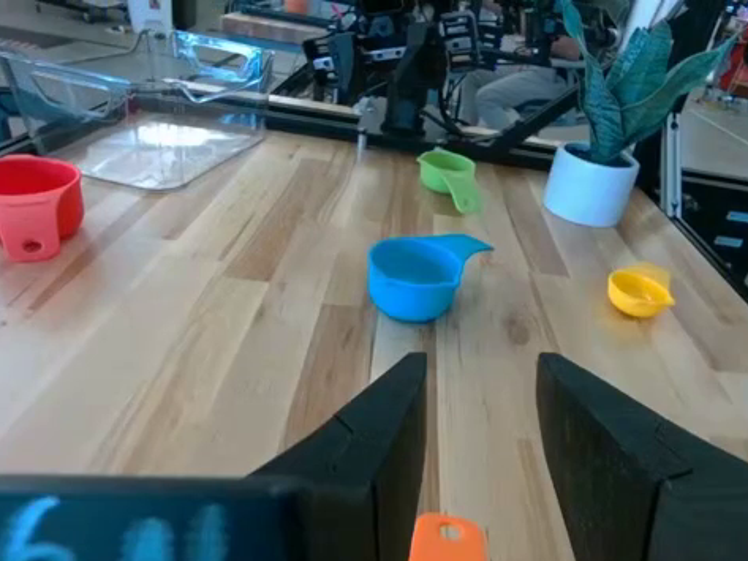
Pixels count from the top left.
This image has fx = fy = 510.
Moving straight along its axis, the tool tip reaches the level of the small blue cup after 30.0 cm.
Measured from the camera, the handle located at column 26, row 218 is 36.1 cm away.
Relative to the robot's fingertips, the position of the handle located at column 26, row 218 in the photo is higher.
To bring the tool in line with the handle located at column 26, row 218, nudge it left.
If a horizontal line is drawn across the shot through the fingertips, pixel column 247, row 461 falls below it.
